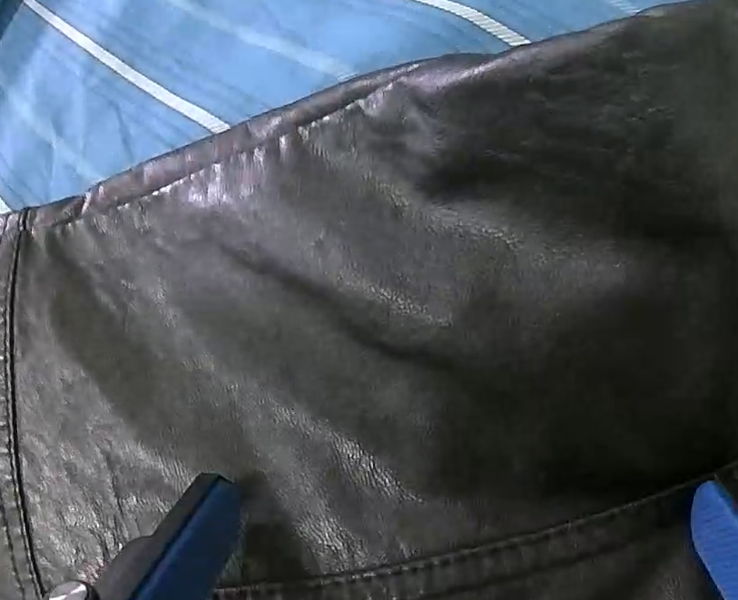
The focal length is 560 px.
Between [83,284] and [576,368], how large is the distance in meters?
0.137

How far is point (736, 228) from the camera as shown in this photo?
11.4 centimetres

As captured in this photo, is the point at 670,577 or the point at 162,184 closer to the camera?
the point at 670,577

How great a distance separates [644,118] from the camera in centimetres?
12.0

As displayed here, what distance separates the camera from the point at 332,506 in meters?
0.121

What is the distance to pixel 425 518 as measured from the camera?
11.7 centimetres

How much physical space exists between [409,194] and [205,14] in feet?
0.354

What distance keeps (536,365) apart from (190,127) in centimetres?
12.2

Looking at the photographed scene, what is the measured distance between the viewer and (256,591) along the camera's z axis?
0.382 feet

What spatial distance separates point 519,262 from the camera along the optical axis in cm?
12.1

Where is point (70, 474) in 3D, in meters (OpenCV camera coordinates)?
(-0.086, 0.047, 0.135)

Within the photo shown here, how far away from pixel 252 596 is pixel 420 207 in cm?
10.1

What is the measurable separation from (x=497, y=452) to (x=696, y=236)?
0.231ft

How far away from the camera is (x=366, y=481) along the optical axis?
12.1 cm

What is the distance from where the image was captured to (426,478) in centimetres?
11.9

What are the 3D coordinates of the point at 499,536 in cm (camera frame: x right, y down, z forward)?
(2.8, 5.3, 11.4)

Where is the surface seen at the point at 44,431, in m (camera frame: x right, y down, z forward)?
(-0.096, 0.037, 0.140)

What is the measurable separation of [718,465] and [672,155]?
0.078 m

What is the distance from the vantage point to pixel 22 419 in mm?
143
